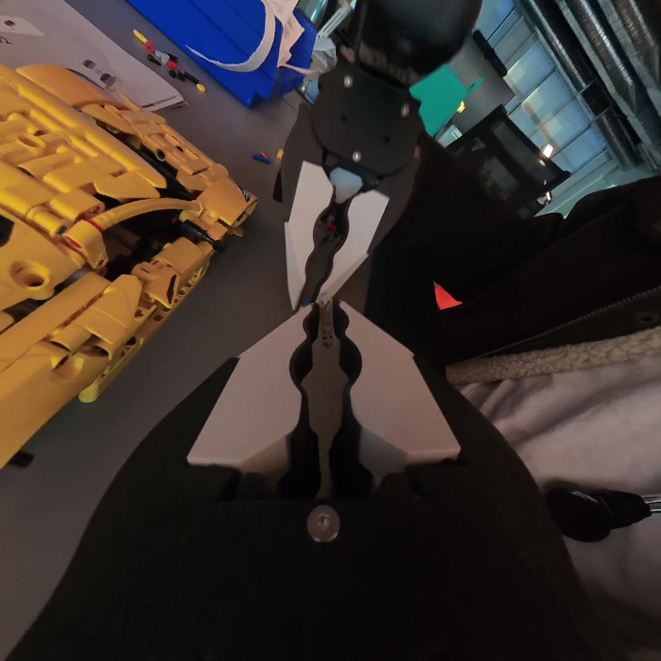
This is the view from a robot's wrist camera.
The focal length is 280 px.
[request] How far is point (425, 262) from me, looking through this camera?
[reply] 409 millimeters
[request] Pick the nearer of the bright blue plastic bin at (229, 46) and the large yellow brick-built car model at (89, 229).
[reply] the large yellow brick-built car model
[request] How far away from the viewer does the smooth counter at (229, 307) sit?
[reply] 199 millimeters
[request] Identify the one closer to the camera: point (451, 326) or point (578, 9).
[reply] point (451, 326)
